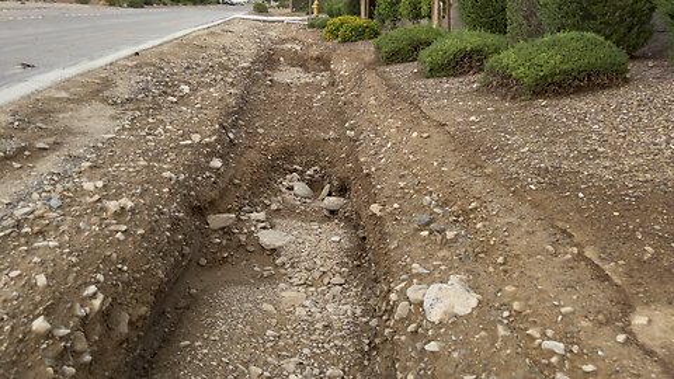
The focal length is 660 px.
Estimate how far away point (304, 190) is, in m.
6.59
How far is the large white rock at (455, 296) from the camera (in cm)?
368.0
